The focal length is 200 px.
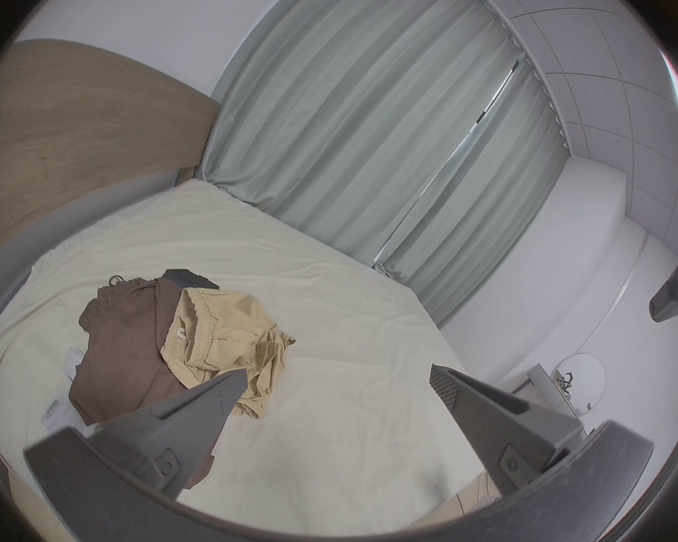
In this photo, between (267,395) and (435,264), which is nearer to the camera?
(267,395)

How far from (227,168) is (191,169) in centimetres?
22.8

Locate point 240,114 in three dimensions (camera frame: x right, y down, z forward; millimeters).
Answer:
(-571, -914, 881)

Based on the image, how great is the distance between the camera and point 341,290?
38.42 inches

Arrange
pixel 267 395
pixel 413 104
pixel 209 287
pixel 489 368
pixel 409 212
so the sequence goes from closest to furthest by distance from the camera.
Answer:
pixel 267 395
pixel 209 287
pixel 413 104
pixel 409 212
pixel 489 368

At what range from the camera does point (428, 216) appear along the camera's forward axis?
1.447 meters

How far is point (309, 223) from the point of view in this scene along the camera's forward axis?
1356 mm

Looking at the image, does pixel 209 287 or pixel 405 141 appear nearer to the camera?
pixel 209 287

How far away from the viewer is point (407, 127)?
1070 millimetres

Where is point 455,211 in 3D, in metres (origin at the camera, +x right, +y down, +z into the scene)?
(0.944, -0.482, 1.420)

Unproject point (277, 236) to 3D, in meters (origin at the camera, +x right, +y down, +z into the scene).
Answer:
(-0.338, -0.192, 1.045)

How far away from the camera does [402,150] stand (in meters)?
1.152

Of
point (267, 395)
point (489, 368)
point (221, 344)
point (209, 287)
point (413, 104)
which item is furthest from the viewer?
point (489, 368)

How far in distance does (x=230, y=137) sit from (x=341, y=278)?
1072 millimetres

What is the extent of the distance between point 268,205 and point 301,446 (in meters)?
1.256

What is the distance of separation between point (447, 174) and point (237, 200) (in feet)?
4.860

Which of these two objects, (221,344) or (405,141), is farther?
(405,141)

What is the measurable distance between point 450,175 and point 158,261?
1722 mm

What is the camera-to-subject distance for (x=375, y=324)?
905 mm

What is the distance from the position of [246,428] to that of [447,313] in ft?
7.412

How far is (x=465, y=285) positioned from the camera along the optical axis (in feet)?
6.202

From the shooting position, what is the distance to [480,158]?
1.188m

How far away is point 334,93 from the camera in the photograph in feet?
3.025
